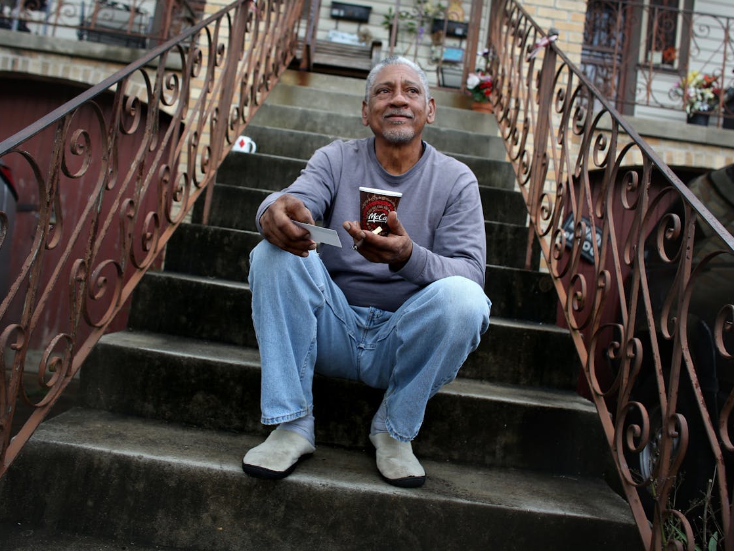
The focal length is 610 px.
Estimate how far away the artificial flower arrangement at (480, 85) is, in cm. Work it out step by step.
Endpoints: (479, 68), (479, 102)
True size: about 23.7 cm
Size in pixels = 102 - 68 = 34 px
Distance from the camera = focal length * true size / size in pixels = 610 * 23.7 / 34 = 425.2 cm
